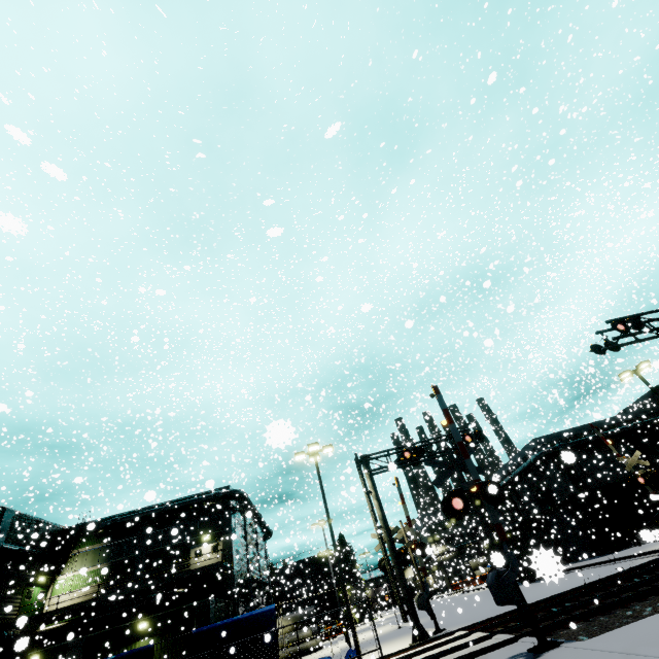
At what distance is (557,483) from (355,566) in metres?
52.6

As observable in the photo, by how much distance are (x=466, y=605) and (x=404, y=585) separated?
19642mm

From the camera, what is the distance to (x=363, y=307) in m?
5.46

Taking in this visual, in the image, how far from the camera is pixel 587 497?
104ft

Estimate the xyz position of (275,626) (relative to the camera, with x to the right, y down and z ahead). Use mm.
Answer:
(-2592, 14242, 15797)

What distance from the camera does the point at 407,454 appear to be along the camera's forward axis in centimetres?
2019

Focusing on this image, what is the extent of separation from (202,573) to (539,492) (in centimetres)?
3652

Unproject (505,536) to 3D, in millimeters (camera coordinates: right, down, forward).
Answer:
(5095, 6021, 9562)

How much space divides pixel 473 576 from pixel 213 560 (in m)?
55.7

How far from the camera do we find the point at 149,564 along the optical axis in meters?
30.9

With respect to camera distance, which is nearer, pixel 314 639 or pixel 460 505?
pixel 460 505

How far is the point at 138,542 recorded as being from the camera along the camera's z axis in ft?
105

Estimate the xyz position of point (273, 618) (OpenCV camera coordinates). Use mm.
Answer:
(-2725, 14025, 16000)

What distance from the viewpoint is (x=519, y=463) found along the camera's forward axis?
39.7m

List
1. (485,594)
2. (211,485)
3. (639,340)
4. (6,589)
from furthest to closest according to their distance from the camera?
(485,594)
(6,589)
(639,340)
(211,485)

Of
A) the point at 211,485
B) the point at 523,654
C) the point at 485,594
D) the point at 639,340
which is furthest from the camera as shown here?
the point at 485,594

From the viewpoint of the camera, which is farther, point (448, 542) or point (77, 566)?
point (448, 542)

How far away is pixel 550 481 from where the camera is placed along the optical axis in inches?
1403

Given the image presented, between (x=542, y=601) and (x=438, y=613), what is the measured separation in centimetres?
2250

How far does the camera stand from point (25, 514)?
93.4 feet

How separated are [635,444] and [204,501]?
4576 cm

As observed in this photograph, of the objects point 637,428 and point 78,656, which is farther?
point 637,428

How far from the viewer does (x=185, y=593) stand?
93.1ft
